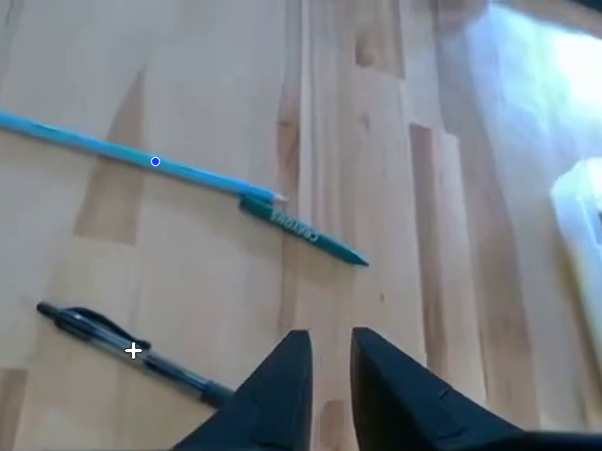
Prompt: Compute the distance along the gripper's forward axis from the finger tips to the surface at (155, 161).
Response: 17.9 cm

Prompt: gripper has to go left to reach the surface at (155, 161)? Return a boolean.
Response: true

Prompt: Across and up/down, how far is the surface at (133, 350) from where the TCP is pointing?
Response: 8.1 cm left, 6.4 cm down

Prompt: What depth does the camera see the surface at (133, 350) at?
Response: 23.3 cm

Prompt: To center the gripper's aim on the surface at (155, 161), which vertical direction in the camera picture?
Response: up

